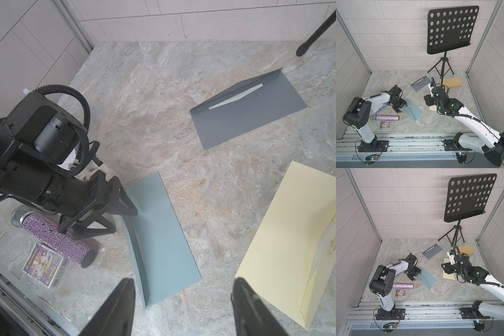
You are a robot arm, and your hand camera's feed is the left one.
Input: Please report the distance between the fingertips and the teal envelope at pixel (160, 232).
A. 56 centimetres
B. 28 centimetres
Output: B
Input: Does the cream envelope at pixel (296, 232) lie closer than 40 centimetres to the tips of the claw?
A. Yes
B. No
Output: A
